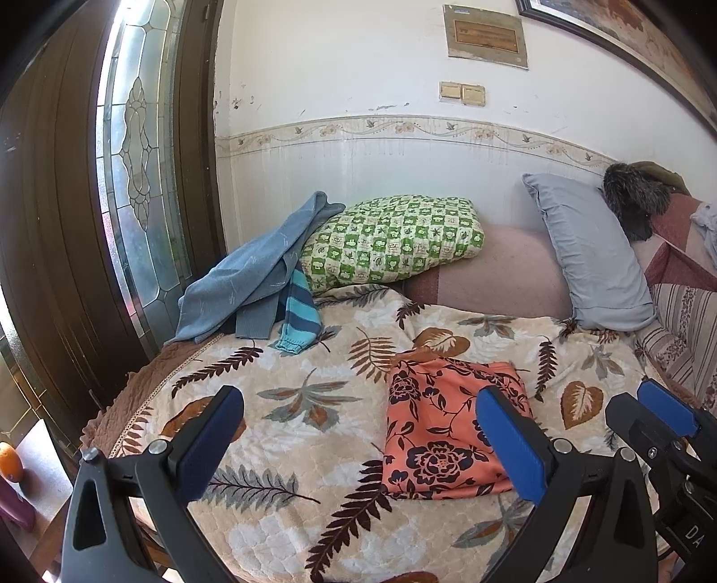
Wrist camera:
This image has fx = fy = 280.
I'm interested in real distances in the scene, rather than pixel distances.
So how far is the spot at pixel column 277, row 90 from the spot at pixel column 413, row 154?
Answer:
65.7cm
Which one is less deep in the scene, the spot at pixel column 413, row 154 or the spot at pixel column 484, row 293?
Answer:
the spot at pixel column 484, row 293
How much distance separates the camera from the spot at pixel column 346, row 313?
Answer:
69.8cm
Estimate the distance that separates the spot at pixel column 346, row 313 and the spot at pixel column 550, row 211.
Answer:
73.0cm
